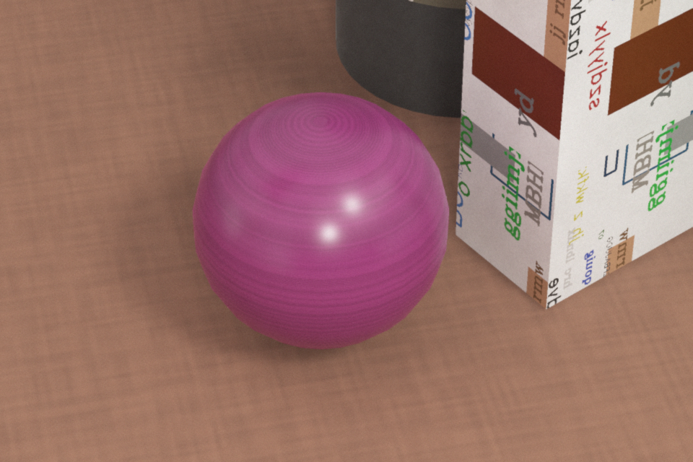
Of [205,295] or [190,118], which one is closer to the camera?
[205,295]

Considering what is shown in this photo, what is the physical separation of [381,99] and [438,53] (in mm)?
30

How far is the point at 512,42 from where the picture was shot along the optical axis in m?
0.611

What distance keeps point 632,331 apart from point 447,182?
3.04 inches

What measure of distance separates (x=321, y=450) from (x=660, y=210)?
121 millimetres

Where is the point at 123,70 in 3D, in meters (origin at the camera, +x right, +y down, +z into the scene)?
(-0.068, -0.049, 0.730)

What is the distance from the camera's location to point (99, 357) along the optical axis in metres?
0.638

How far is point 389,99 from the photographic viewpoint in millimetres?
717

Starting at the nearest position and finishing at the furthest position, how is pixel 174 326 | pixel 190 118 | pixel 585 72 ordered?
pixel 585 72, pixel 174 326, pixel 190 118

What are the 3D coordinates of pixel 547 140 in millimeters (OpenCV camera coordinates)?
(51, -23, 616)

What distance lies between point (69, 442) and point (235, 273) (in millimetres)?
61

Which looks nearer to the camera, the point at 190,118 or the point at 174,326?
the point at 174,326

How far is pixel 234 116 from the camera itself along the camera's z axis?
2.341 feet

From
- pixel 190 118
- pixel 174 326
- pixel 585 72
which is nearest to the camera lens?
pixel 585 72

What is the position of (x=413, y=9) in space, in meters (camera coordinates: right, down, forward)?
(0.019, -0.063, 0.691)

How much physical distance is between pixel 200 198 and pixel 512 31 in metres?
0.090

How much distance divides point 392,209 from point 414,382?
0.055 meters

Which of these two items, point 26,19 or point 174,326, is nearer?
point 174,326

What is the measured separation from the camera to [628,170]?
640 mm

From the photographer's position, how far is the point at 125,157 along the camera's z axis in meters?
0.699

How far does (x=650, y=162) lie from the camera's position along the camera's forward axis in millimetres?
644

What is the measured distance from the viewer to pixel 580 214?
0.637 meters

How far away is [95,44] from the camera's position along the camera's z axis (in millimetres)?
739
